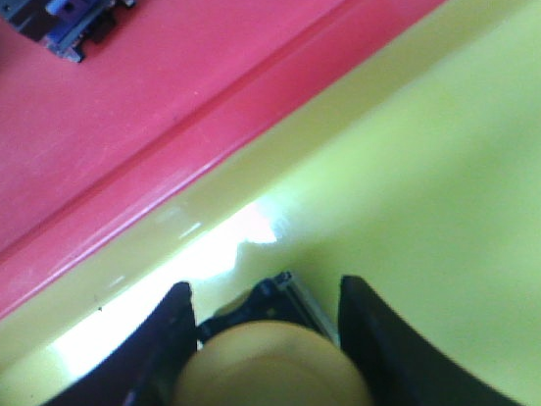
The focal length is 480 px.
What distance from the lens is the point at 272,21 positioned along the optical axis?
161mm

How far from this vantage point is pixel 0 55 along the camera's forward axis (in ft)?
0.560

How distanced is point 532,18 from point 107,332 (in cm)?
17.7

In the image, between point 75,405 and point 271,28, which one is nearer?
point 75,405

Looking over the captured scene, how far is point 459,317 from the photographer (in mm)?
161

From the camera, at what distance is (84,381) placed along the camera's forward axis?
0.243 ft

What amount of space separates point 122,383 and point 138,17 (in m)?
0.132

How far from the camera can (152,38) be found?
166mm

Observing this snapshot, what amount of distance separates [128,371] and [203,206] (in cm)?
8.2

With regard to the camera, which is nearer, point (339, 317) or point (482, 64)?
point (339, 317)

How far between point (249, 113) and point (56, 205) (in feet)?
0.272

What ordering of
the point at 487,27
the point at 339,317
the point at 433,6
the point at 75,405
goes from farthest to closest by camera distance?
the point at 487,27
the point at 433,6
the point at 339,317
the point at 75,405

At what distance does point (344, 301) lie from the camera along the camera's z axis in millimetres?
100

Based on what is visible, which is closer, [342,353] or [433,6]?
[342,353]

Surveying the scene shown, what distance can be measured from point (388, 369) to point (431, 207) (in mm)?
91

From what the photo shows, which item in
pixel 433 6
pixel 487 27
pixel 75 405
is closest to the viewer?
pixel 75 405

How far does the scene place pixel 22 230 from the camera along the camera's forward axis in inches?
6.77

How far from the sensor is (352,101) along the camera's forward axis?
0.153 meters

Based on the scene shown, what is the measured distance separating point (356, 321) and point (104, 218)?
0.081m

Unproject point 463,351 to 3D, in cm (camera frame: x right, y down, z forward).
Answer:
(6.2, 4.8, 16.1)

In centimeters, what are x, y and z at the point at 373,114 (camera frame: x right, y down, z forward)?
(3.5, -3.0, 16.1)

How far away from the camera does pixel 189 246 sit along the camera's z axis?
0.551 feet

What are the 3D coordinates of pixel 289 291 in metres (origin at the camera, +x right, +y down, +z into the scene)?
(0.006, 0.028, 0.156)
